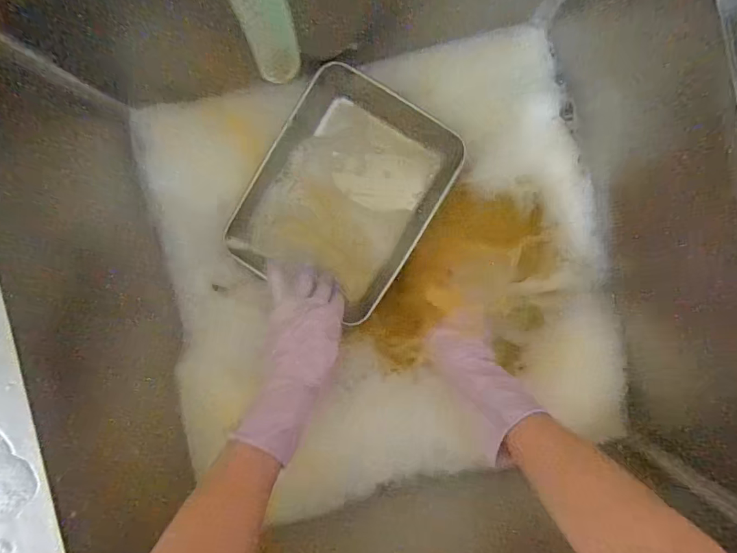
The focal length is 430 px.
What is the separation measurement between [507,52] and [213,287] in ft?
1.494

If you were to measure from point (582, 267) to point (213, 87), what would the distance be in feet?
1.576

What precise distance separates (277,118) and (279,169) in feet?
0.214

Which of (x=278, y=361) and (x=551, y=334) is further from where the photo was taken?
(x=551, y=334)

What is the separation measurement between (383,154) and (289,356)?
0.278m

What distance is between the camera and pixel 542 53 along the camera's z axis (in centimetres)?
49.3

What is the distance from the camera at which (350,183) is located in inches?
21.38

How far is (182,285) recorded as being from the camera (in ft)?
1.717

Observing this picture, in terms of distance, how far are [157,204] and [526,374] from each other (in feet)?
1.597

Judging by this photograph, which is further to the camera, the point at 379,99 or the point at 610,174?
the point at 379,99

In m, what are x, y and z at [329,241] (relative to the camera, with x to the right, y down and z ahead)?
(-0.049, -0.044, 0.540)

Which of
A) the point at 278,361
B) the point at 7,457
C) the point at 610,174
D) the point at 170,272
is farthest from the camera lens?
the point at 170,272

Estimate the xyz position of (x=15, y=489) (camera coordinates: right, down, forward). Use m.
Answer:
(-0.244, 0.147, 0.295)

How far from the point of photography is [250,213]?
511mm

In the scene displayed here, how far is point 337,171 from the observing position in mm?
540

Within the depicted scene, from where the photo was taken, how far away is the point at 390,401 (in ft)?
1.672

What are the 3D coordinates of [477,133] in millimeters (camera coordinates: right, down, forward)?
(130, -171, 511)

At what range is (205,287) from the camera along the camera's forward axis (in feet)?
1.760

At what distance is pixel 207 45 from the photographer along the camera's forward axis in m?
0.477

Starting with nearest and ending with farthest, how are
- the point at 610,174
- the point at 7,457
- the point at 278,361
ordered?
the point at 7,457
the point at 278,361
the point at 610,174

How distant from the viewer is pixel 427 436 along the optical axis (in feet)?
1.641

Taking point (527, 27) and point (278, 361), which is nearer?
point (278, 361)

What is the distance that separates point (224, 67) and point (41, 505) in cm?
45.0
